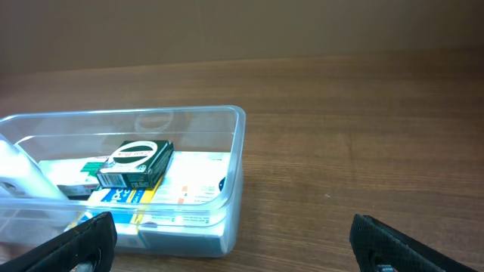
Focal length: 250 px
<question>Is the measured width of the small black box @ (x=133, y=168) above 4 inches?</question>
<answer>No</answer>
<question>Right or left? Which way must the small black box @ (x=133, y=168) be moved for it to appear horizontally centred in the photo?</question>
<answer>right</answer>
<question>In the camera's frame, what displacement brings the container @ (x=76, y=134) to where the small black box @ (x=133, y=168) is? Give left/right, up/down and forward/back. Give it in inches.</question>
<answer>right by 4.0 / down by 1.4 / back by 2.3</answer>
